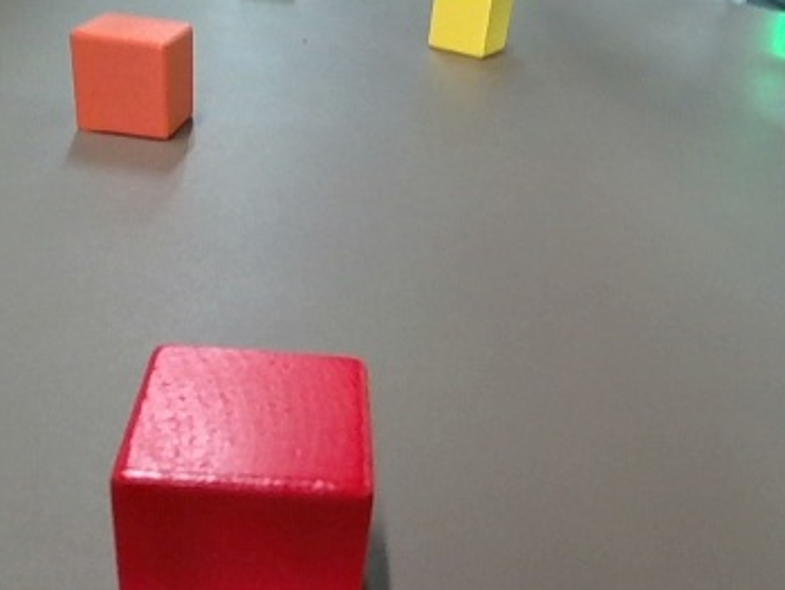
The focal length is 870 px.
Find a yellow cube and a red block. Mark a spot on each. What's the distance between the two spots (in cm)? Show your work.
Yellow cube: at (469, 7), depth ≈ 67.5 cm
Red block: at (241, 487), depth ≈ 16.5 cm
Offset across the image ≈ 33.0 cm
Depth offset = 67.5 − 16.5 = 51.0 cm
Straight-line distance = √(offset across the image² + depth offset²) = √(33.0² + 51.0²) = 60.7 cm
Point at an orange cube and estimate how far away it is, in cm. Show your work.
Location: (131, 61)
Edge pixels: (131, 16), (131, 133)
Apparent size = 133 − 16 = 117 px
True size ≈ 5.8 cm
Depth = focal length × true size ÷ apparent size = 870 × 5.8 ÷ 117 = 43.1 cm
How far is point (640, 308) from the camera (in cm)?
34.6
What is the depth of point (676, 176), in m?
0.49
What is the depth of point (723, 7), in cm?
104.5
